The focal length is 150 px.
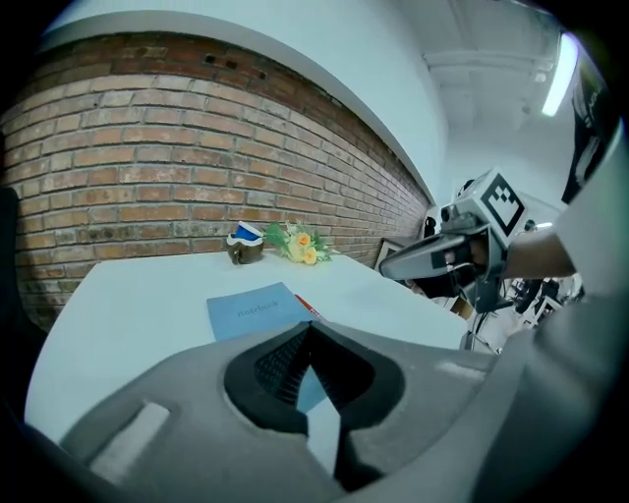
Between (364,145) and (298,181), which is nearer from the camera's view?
(298,181)

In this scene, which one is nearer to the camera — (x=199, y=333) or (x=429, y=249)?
(x=429, y=249)

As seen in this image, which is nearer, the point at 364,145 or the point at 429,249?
the point at 429,249

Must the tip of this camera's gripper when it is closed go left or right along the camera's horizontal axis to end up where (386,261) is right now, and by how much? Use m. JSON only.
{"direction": "right", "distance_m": 0.086}

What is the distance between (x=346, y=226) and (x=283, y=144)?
59.7 cm

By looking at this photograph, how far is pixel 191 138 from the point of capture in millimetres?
316

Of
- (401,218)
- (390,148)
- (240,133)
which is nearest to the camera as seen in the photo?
(240,133)

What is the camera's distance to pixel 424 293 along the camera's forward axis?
181mm

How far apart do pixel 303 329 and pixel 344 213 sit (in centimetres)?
84.6

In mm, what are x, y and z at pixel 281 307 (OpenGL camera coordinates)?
(-51, -103, -250)

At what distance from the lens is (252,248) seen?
1.187 feet

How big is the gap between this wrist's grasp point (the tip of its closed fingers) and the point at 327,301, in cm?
20.3

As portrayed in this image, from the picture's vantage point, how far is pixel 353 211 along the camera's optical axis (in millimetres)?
915

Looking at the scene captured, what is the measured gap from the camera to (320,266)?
0.455 meters

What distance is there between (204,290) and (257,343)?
250 mm

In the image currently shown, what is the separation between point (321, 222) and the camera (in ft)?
2.563

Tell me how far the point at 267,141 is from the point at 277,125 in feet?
0.266

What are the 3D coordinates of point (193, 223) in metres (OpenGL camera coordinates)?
(-0.392, 0.085, -0.419)

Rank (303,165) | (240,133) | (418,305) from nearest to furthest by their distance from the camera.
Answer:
(418,305), (240,133), (303,165)

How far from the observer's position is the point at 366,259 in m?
1.274

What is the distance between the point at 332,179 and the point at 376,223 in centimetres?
64.8

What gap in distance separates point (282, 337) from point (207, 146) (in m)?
0.559

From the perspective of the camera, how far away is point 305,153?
57.5 cm

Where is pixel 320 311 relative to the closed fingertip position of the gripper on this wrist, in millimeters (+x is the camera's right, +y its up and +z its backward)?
(12, -66, -157)

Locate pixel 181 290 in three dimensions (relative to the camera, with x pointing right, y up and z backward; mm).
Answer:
(-246, -79, -226)

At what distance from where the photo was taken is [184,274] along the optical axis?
27.0 cm

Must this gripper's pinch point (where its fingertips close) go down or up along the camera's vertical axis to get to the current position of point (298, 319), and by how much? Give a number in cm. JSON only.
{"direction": "down", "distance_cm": 6.3}
